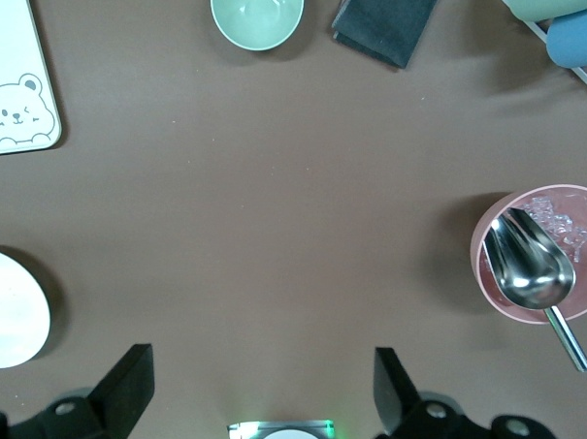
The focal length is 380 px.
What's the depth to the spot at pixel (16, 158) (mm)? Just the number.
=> 596
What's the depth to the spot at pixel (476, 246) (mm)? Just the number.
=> 515
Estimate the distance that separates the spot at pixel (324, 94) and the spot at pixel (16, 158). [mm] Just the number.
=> 502
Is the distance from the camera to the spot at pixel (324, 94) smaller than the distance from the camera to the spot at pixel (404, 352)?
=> Yes
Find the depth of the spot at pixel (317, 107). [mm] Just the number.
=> 561
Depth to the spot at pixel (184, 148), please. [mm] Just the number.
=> 583
